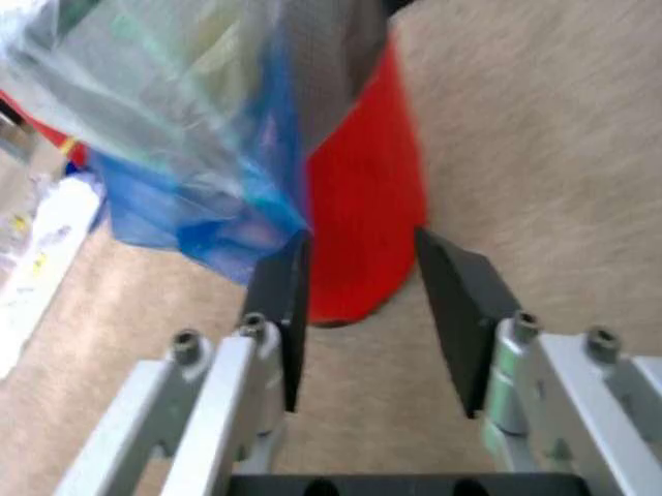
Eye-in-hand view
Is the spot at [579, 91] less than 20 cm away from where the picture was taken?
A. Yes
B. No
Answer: B. No
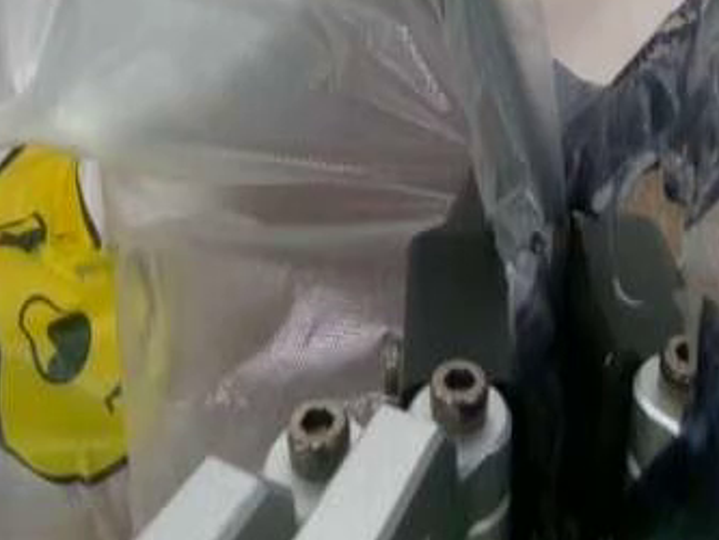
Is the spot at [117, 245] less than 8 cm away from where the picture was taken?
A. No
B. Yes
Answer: A. No
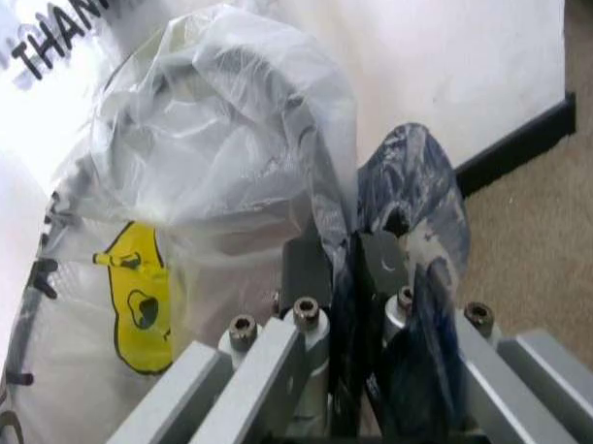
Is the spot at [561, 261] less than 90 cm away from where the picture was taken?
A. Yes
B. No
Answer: A. Yes
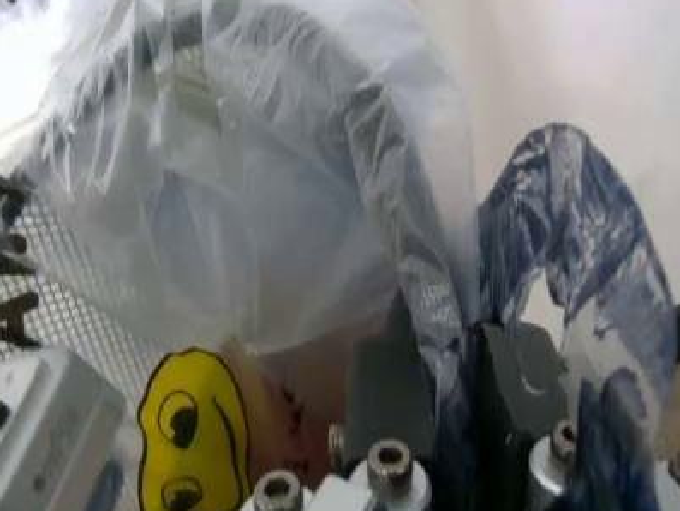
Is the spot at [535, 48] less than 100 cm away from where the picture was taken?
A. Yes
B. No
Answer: A. Yes
